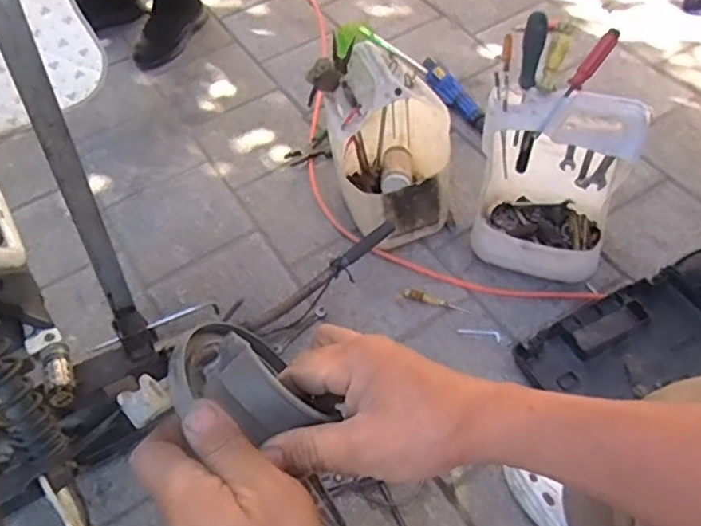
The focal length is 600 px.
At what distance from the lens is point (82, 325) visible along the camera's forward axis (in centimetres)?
111.1

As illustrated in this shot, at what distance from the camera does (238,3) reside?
1.810m

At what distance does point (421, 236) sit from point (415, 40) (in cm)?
69.7

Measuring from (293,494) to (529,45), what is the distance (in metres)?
0.785

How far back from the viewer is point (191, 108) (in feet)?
4.878

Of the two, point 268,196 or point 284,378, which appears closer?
point 284,378

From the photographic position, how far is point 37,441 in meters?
0.576

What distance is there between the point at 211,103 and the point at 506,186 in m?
0.755

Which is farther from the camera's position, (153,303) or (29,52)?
(153,303)

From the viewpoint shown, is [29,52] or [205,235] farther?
[205,235]

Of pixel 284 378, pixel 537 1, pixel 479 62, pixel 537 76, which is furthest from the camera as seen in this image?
pixel 537 1

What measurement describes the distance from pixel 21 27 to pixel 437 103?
66.2 cm

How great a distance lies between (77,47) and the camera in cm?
115.6

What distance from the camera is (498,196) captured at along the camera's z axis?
3.934 feet

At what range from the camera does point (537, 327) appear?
1.021 meters

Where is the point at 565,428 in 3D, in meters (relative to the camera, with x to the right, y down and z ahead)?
(0.116, 0.089, 0.322)

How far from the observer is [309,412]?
35.7 centimetres

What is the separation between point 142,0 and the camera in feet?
5.865

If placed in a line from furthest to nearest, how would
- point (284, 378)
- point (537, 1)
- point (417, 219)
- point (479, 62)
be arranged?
1. point (537, 1)
2. point (479, 62)
3. point (417, 219)
4. point (284, 378)

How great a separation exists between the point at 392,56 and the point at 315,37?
631 mm

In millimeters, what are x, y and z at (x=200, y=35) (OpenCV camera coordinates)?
(-417, -634, 1685)

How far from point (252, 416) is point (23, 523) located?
2.413ft

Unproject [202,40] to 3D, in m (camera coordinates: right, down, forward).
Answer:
(-0.408, -0.617, 1.673)
